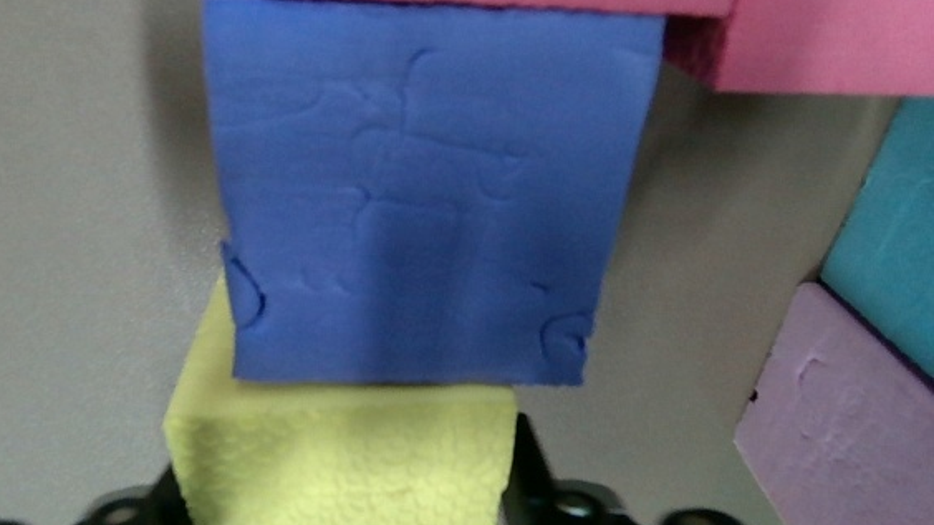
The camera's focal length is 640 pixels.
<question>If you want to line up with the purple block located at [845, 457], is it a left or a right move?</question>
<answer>Right.</answer>
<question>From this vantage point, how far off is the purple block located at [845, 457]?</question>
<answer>6.0 in.</answer>
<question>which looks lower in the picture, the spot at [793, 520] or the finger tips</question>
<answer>The spot at [793, 520].</answer>
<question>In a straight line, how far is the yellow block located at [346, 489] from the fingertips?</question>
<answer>2.0 in.</answer>
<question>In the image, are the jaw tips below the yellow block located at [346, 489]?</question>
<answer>No.</answer>
